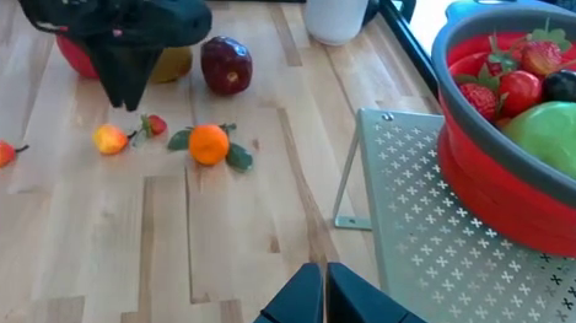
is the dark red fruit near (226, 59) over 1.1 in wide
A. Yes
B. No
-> A. Yes
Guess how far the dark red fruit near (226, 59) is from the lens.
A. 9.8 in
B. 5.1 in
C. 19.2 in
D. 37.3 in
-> C. 19.2 in
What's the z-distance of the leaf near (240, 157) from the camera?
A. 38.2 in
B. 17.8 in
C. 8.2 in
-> B. 17.8 in
